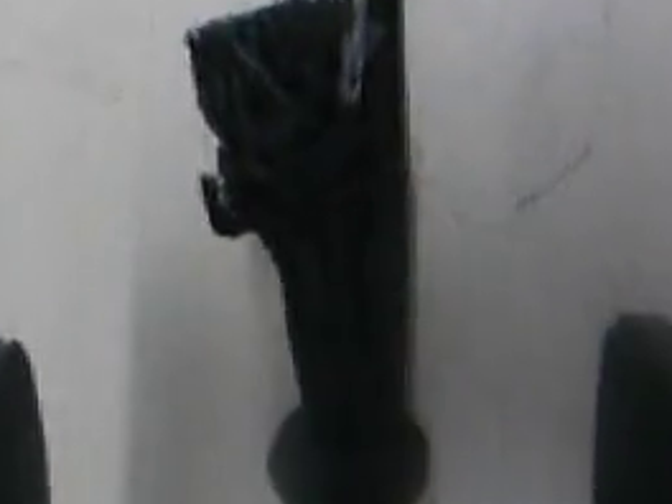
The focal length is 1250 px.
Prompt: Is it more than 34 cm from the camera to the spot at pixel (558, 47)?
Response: no

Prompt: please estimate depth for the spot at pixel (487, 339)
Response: 16 cm

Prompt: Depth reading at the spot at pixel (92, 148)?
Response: 17 cm

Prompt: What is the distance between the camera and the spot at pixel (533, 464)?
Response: 16 cm

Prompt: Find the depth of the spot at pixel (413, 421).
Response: 16 cm

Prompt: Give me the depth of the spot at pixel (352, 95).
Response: 15 cm

